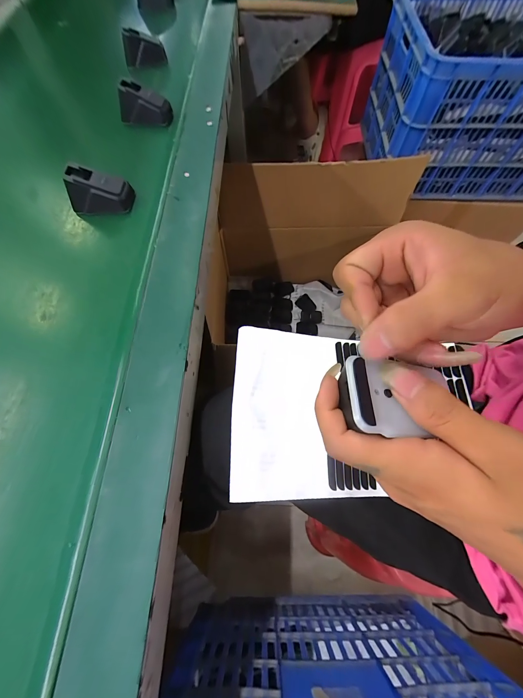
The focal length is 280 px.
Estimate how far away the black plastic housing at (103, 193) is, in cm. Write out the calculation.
Edge pixels: (63, 180), (135, 200)
Real size ≈ 8.9 cm
Apparent size = √((135 − 63)² + (200 − 180)²) = 75 px
Depth = focal length × real size / apparent size = 280 × 8.9 / 75 = 33.2 cm
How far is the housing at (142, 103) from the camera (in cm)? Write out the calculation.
Edge pixels: (119, 104), (170, 104)
Real size ≈ 7.5 cm
Apparent size = 170 − 119 = 51 px
Depth = focal length × real size / apparent size = 280 × 7.5 / 51 = 41.2 cm
